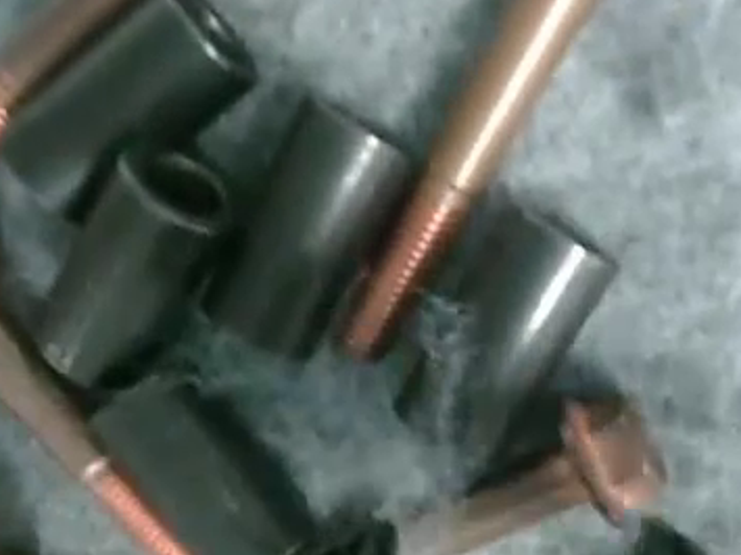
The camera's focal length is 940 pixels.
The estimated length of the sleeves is 33 millimeters.
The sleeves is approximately 16 millimeters in width.
